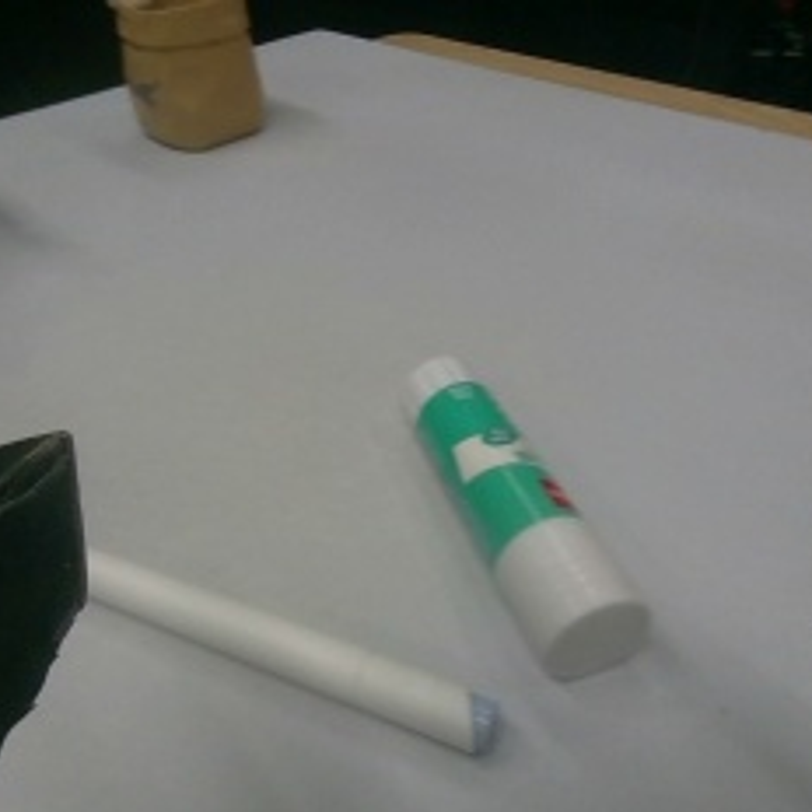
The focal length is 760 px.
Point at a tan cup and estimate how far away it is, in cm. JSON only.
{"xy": [190, 75], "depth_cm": 42.0}
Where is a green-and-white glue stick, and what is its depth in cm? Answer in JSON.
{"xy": [572, 600], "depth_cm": 15.7}
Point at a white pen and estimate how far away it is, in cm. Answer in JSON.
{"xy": [320, 663], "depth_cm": 16.5}
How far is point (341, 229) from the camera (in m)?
0.35
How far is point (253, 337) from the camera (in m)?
0.29
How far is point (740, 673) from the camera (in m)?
0.17
